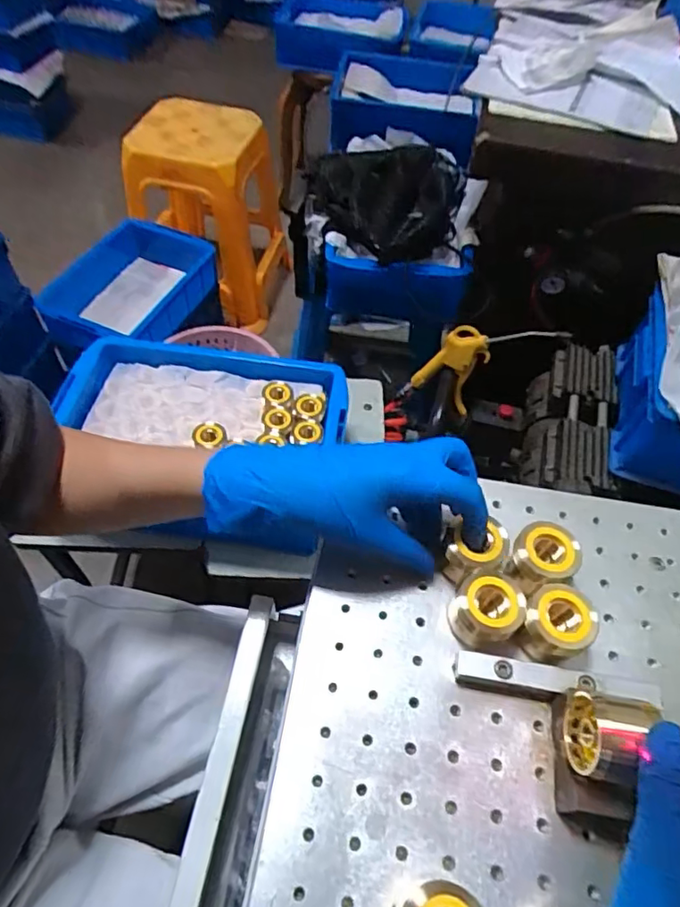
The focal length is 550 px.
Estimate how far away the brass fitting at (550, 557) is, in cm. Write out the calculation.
Edges: (533, 522), (533, 592)
Physical size: about 4.7 cm
Size in pixels = 592 - 522 = 70 px
Depth = focal length * physical size / size in pixels = 550 * 4.7 / 70 = 36.9 cm
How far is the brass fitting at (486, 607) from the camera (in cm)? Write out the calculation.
Edges: (447, 611), (527, 611)
Physical size: about 5.0 cm
Size in pixels = 527 - 447 = 80 px
Depth = focal length * physical size / size in pixels = 550 * 5.0 / 80 = 34.4 cm
